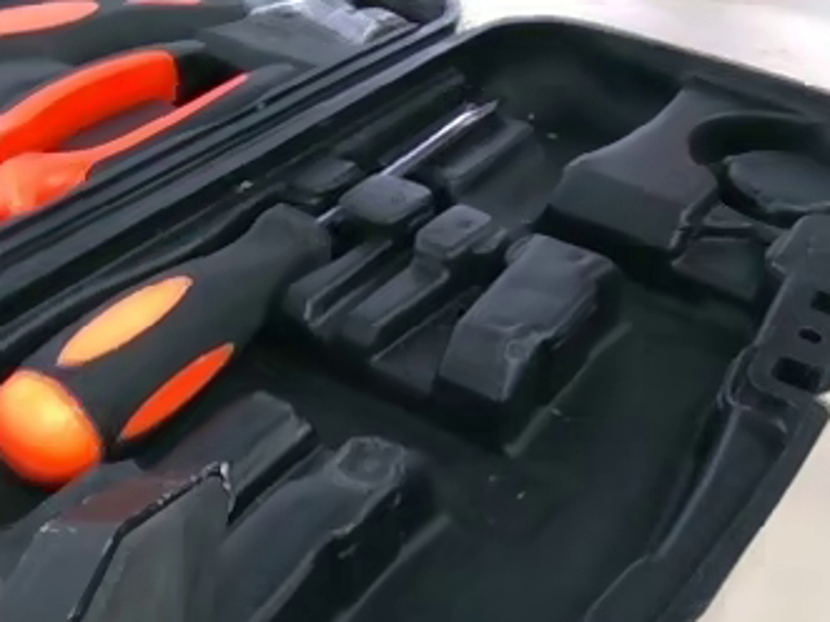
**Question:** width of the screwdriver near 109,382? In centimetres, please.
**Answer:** Something like 2.3 cm.

